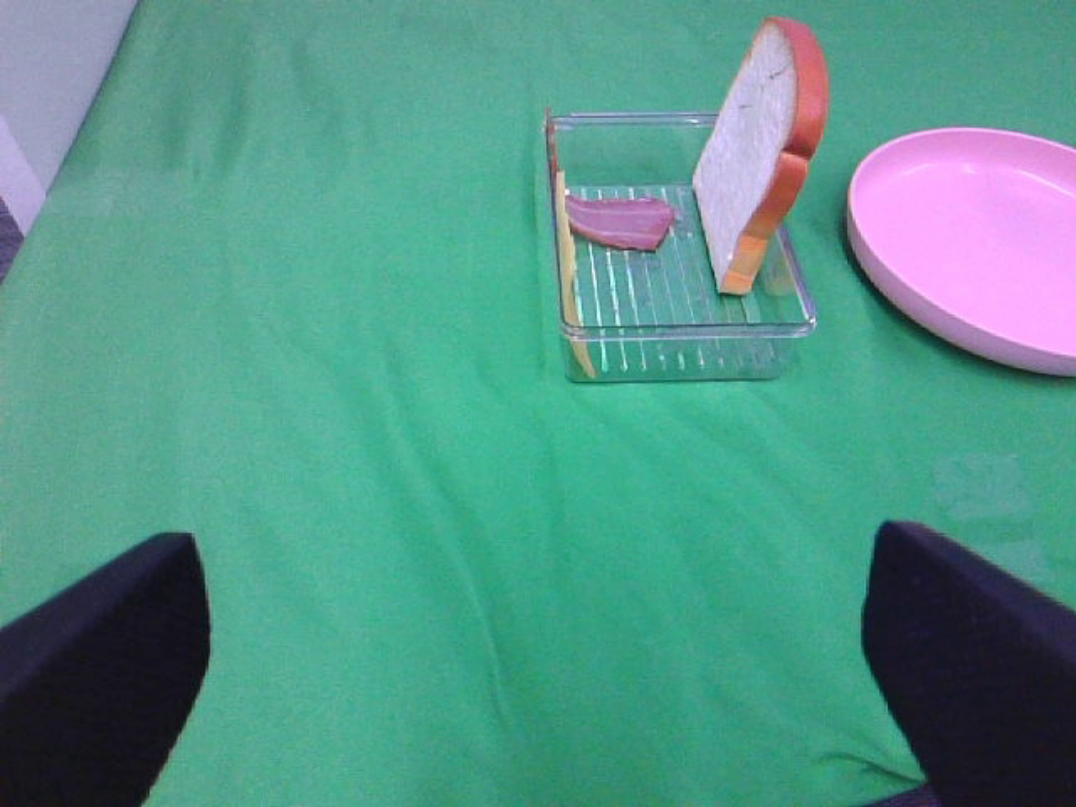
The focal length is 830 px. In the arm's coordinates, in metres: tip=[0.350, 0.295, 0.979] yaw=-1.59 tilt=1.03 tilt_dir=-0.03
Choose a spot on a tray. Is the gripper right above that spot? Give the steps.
Tray: at (659, 335)
Spot straight below the gripper: below the picture
Gap right in the picture ≈ 0.072 m
Gap up in the picture ≈ 0.225 m
Picture right, in the arm's axes = (cos(yaw), sin(yaw)) = (cos(-1.59), sin(-1.59)) = (-0.019, -1.000)
Picture up, in the arm's axes = (-sin(yaw), cos(yaw)) = (1.000, -0.019)
Move = gap right × picture right + gap up × picture up = 0.072 × (-0.019, -1.000) + 0.225 × (1.000, -0.019) = (0.224, -0.076) m
New position = tip + move = (0.350, 0.295) + (0.224, -0.076) = (0.574, 0.219) m
Length of the move = √(0.224² + (-0.076)²) = 0.237 m
Lined up (within 0.02 m)? 0.237 ≥ 0.02, so no
